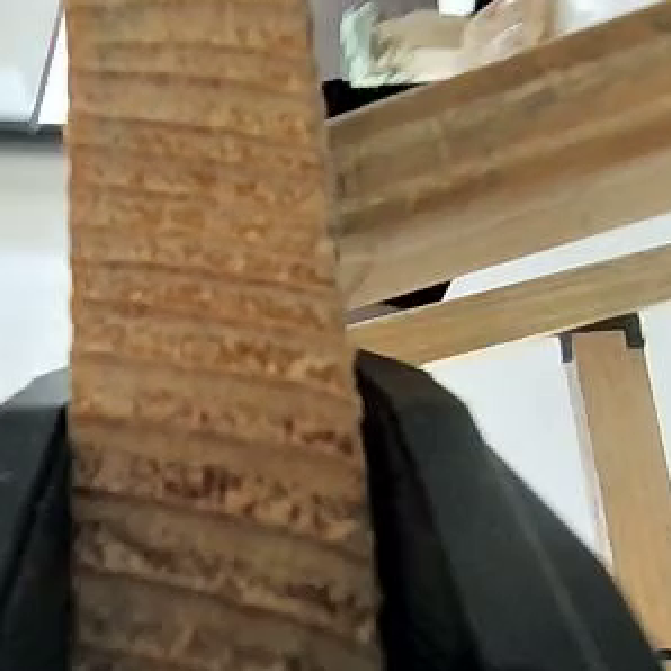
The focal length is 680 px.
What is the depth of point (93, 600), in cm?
6.8
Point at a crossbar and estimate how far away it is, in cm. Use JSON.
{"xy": [620, 289], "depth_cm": 17.1}
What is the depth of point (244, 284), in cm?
7.7
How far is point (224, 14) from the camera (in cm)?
8.9
